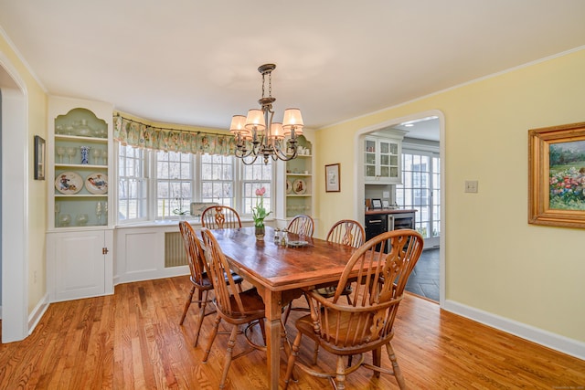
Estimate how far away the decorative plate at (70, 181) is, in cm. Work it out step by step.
Endpoints: (54, 183), (83, 183)
True span: about 34.5 cm
Apparent span = 83 - 54 = 29 px
Focal length: about 300 px
Depth = focal length * true span / apparent span = 300 * 34.5 / 29 = 356.9 cm
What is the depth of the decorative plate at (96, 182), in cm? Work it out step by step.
Endpoints: (84, 183), (108, 183)
True span: about 29.0 cm
Apparent span = 108 - 84 = 24 px
Depth = focal length * true span / apparent span = 300 * 29.0 / 24 = 362.5 cm
